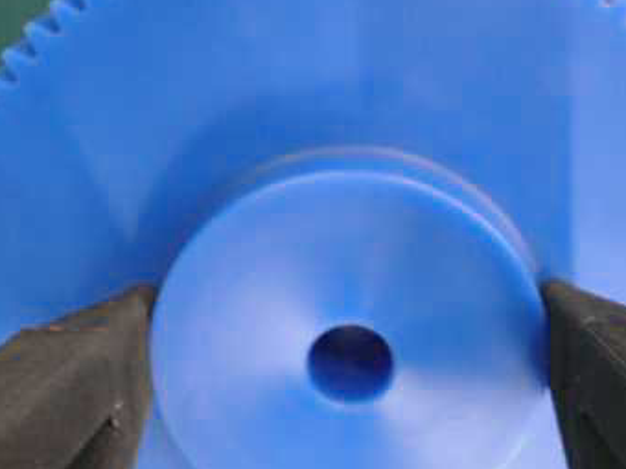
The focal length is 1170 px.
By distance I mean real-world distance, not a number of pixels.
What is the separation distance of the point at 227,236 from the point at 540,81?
0.156 feet

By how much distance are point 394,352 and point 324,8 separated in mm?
47

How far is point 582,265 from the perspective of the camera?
167 millimetres

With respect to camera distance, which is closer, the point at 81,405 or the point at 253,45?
the point at 81,405

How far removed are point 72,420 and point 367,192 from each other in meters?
0.048

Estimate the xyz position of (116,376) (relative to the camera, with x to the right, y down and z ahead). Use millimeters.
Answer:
(-25, 18, 148)

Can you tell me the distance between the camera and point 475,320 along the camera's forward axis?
156mm

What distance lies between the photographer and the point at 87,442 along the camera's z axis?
146 millimetres

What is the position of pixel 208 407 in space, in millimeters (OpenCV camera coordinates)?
(-14, 24, 161)

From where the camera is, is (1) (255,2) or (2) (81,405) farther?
(1) (255,2)

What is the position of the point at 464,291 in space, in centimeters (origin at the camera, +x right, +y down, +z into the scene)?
(2.0, 0.8, 15.5)

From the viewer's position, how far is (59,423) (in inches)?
4.85

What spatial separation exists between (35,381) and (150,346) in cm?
4.0

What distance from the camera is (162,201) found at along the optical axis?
16.7 cm

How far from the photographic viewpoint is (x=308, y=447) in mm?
163

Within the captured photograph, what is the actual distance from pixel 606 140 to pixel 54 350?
0.263 ft

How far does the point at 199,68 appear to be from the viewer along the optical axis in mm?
161

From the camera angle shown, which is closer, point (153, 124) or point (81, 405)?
point (81, 405)

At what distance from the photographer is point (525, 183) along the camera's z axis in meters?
0.162

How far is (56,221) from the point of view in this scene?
169 mm
